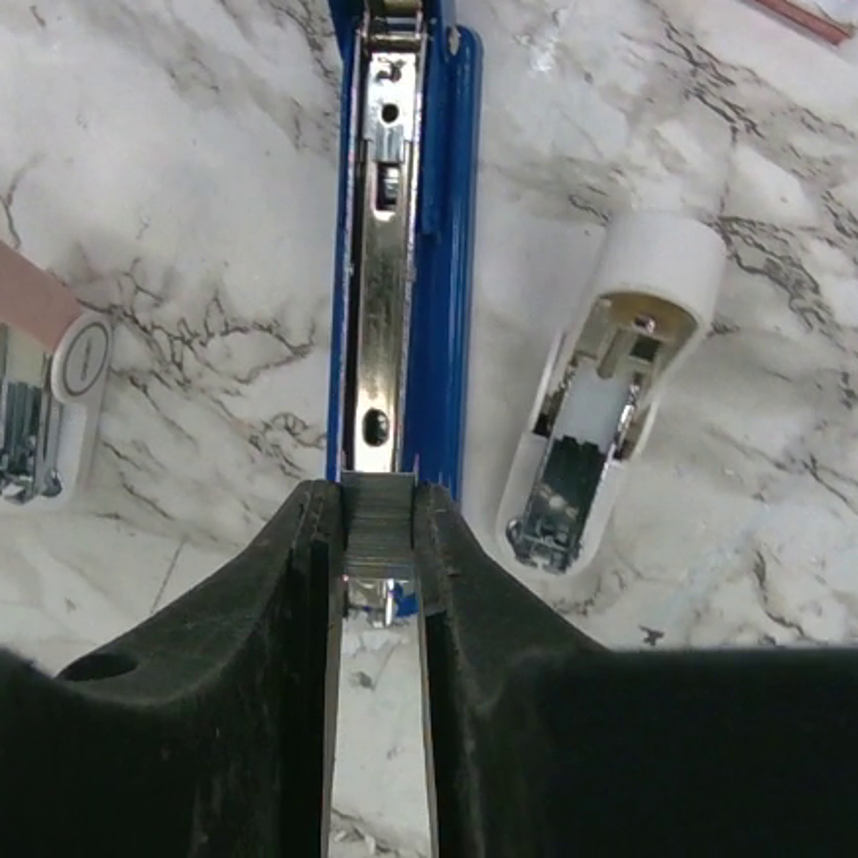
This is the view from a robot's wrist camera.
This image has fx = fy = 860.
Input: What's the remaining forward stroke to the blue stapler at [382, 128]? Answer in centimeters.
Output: In the pointing direction, the distance still to close between the jaws and the blue stapler at [382, 128] is 8.0 cm.
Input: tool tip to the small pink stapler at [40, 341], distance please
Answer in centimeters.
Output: The small pink stapler at [40, 341] is located 10.9 cm from the end effector's fingertips.
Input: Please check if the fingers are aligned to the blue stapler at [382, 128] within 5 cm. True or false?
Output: True
